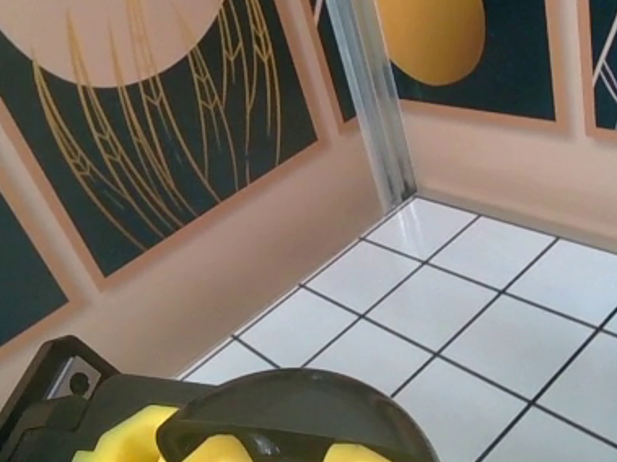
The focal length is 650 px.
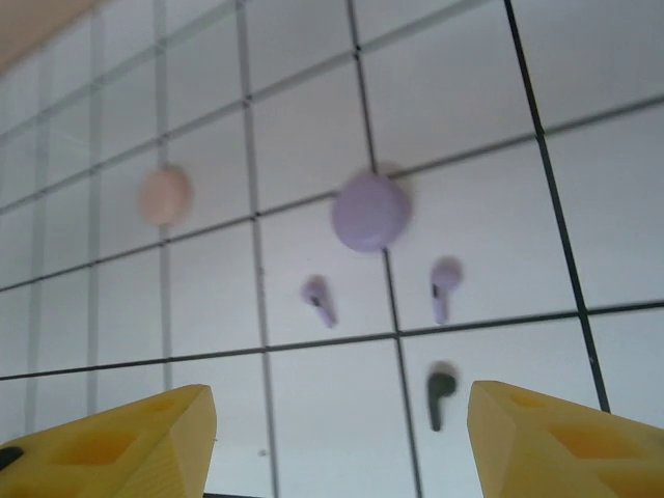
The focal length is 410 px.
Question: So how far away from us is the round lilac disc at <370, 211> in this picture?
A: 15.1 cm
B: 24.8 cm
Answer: B: 24.8 cm

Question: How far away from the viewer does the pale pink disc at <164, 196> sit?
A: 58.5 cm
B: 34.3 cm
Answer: B: 34.3 cm

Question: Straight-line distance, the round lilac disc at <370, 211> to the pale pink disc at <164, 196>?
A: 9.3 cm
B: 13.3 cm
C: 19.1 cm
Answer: C: 19.1 cm

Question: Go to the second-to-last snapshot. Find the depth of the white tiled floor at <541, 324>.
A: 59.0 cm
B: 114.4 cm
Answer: A: 59.0 cm

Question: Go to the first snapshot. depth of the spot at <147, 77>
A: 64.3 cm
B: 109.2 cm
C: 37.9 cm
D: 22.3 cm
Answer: A: 64.3 cm

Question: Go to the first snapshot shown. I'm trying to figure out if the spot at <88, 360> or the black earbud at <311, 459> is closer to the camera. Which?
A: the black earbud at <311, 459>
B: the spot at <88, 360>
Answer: A: the black earbud at <311, 459>

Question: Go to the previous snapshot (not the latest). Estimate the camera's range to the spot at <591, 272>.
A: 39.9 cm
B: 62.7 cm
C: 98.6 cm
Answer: B: 62.7 cm

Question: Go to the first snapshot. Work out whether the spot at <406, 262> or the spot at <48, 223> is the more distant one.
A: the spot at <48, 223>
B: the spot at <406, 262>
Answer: B: the spot at <406, 262>

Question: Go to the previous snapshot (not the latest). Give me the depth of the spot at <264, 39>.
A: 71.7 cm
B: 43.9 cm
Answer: A: 71.7 cm

